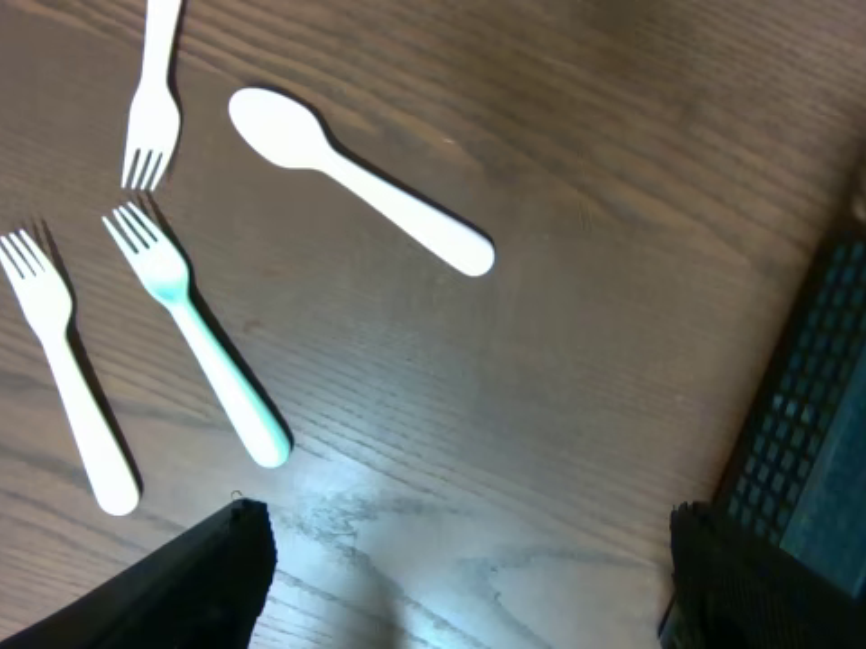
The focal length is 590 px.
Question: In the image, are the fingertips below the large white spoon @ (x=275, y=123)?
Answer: Yes.

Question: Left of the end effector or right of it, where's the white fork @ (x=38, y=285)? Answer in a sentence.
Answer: The white fork @ (x=38, y=285) is positioned to the gripper's left.

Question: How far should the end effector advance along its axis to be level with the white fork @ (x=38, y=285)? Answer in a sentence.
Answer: Projected onto the approach axis, the distance from the fingertips to the white fork @ (x=38, y=285) comes to 8.7 in.

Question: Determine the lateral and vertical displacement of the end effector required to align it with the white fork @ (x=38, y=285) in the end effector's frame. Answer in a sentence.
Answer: The sideways and vertical offset from the gripper's axis to the white fork @ (x=38, y=285) is 9.1 in to the left and 1.9 in down.

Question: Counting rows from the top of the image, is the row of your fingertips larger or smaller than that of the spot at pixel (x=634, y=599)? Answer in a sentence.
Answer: The row number is smaller for the fingertips.

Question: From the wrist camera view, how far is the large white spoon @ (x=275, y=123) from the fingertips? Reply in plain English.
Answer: Distance from the fingertips to the large white spoon: 11.0 in.

